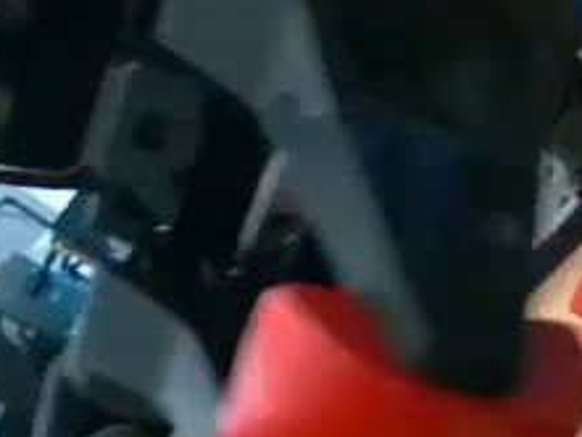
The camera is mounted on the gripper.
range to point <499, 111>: 12 centimetres
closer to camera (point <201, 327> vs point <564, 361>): point <564, 361>
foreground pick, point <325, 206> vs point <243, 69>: point <325, 206>
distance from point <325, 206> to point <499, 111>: 3 centimetres
